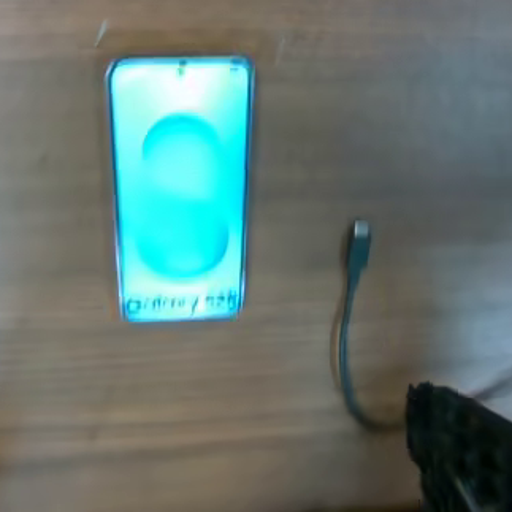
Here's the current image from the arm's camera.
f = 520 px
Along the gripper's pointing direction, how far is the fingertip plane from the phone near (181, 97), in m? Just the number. 0.183
